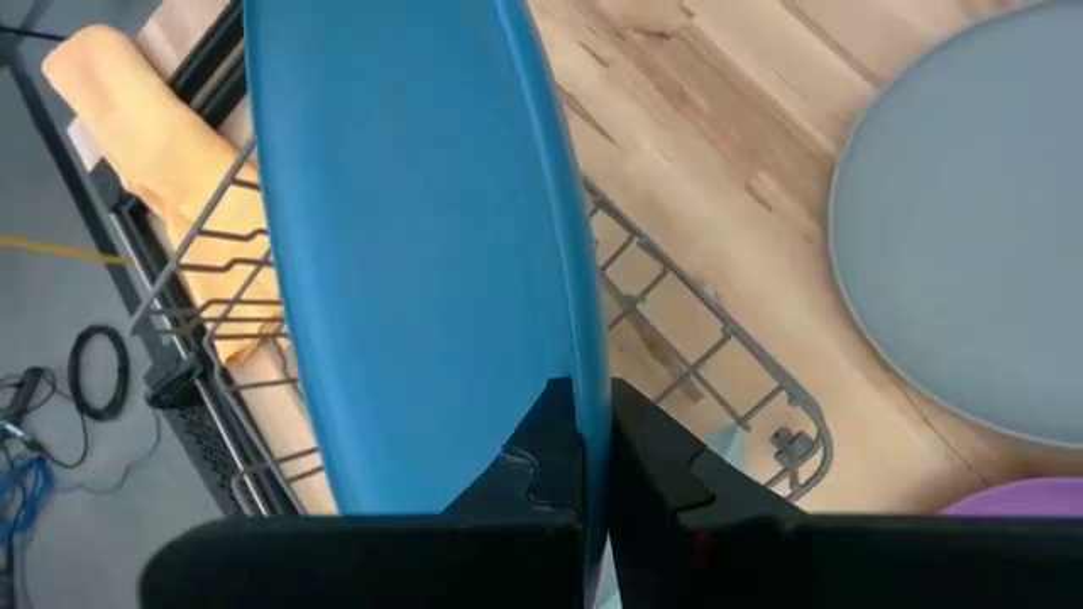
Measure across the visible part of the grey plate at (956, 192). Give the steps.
Actual size ≈ 24.9 cm
Opposite edges: (956, 38), (956, 408)
Size in the image = 408 - 38 = 370 px
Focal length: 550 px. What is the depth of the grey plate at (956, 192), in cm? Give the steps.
Depth = focal length * actual size / size in the image = 550 * 24.9 / 370 = 37.0 cm
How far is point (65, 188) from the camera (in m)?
2.065
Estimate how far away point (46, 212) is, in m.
2.091
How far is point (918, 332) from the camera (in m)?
0.365
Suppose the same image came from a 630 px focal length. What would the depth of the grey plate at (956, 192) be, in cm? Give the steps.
Depth = focal length * actual size / size in the image = 630 * 24.9 / 370 = 42.4 cm
